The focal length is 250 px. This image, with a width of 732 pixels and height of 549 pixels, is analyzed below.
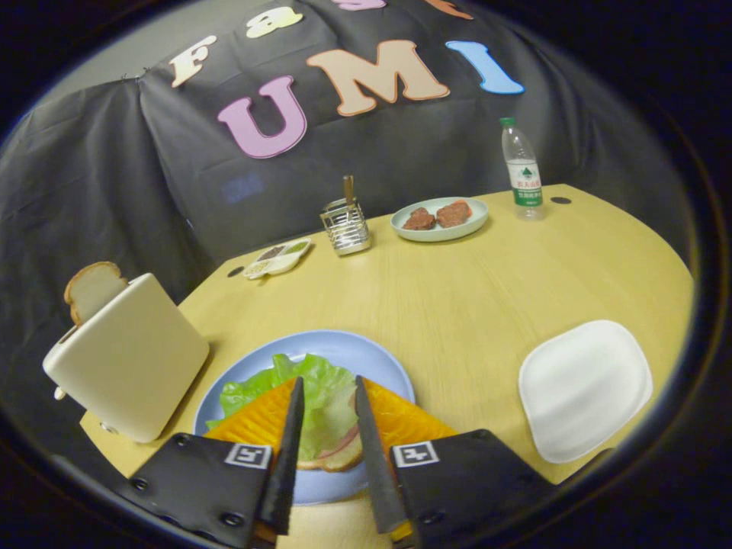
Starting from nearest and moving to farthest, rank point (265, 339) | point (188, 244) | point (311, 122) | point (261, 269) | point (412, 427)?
point (412, 427) < point (265, 339) < point (261, 269) < point (311, 122) < point (188, 244)

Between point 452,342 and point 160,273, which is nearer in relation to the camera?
point 452,342

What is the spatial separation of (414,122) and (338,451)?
2.740 ft

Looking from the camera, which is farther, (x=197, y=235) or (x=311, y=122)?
(x=197, y=235)

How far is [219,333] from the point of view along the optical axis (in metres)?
0.381

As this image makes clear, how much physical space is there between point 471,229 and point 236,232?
0.795 metres

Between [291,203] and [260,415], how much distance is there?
2.635 ft

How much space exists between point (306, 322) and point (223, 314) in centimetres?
23.2

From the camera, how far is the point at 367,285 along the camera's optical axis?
1.259 ft

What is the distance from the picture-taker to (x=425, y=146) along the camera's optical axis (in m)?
0.648

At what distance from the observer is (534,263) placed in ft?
0.972

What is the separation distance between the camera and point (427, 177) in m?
0.702

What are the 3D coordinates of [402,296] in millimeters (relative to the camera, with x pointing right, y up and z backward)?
(49, -34, -329)

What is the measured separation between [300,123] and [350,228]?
0.492 meters

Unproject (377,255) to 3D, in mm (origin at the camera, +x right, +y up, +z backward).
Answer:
(23, 41, -472)

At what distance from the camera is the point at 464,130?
0.597 m

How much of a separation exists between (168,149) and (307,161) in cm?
62.5

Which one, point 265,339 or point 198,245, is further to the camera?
point 198,245

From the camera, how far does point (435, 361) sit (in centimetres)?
21.9

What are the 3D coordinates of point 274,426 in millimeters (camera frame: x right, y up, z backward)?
(-37, -75, -83)

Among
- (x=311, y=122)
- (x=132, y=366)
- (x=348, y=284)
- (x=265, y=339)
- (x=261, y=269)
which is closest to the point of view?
(x=132, y=366)

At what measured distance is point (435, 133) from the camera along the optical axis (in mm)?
621

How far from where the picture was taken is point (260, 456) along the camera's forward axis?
0.178 feet
